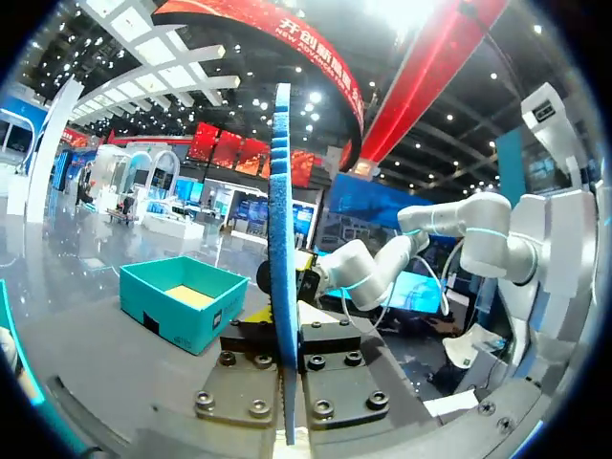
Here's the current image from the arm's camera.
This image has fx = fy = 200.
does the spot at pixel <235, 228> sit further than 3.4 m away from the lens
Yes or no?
Yes
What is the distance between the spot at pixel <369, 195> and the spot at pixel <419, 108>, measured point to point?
Straight-line distance, the spot at pixel <369, 195> to the spot at pixel <419, 108>: 3.00 m.
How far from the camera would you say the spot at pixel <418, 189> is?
The image puts the spot at pixel <418, 189> at a depth of 6.87 m.
